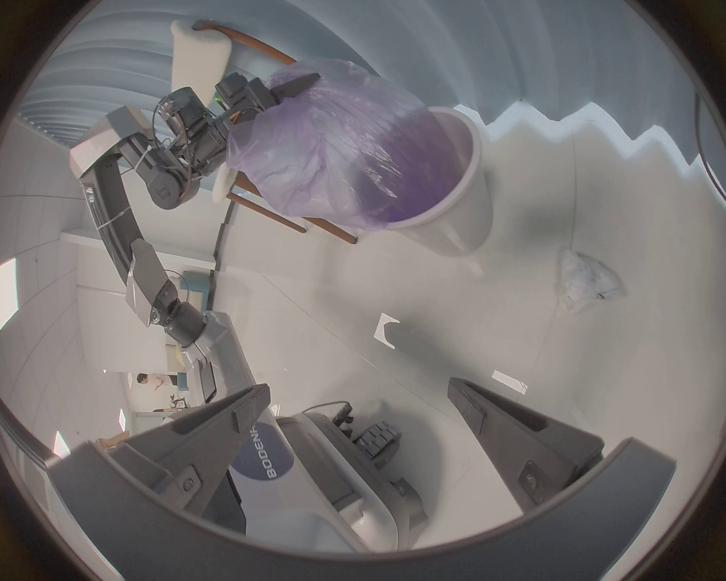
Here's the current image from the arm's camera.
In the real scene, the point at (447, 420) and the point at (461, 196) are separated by forty-four centimetres, point to point.
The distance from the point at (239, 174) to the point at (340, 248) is forty-two centimetres.
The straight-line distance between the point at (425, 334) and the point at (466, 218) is twenty-eight centimetres.
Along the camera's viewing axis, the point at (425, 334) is forty-four centimetres out.
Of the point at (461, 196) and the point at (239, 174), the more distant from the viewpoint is the point at (239, 174).
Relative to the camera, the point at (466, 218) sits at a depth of twenty-six centimetres.
